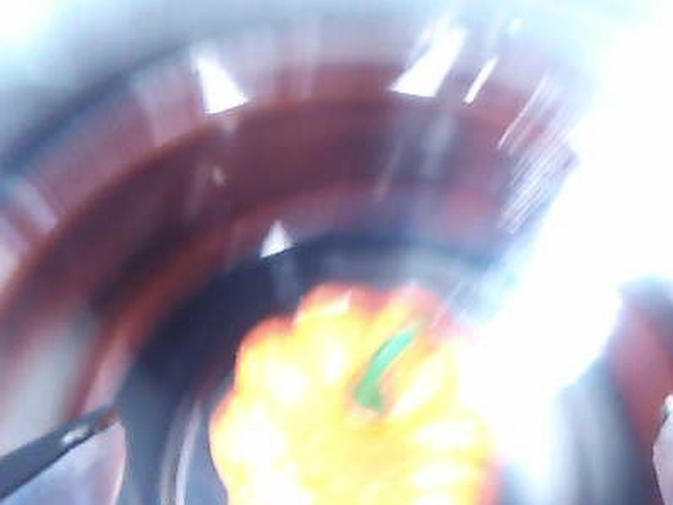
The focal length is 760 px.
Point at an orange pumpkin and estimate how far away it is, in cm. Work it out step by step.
Position in the image: (350, 450)
Edge pixels: (221, 477), (473, 410)
Size in the image = √((473 − 221)² + (477 − 410)²) = 261 px
True size ≈ 6.7 cm
Distance = focal length × true size / size in the image = 760 × 6.7 / 261 = 19.5 cm
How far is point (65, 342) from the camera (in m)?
0.237
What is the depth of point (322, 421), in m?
0.192
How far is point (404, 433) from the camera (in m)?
0.192
